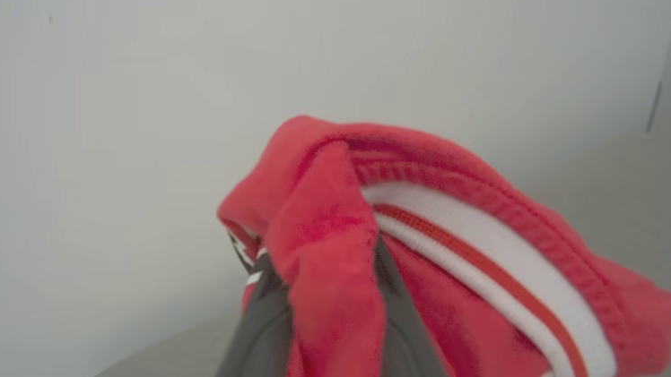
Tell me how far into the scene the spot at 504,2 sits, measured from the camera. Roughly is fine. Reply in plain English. The camera sees the spot at 504,2 at a depth of 494 mm.
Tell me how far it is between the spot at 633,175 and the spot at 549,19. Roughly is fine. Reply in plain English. The direct distance between the spot at 633,175 and the spot at 549,19 works out to 222 mm.
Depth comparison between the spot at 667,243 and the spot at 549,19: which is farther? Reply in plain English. Of the spot at 667,243 and the spot at 549,19, the one with the larger depth is the spot at 549,19.
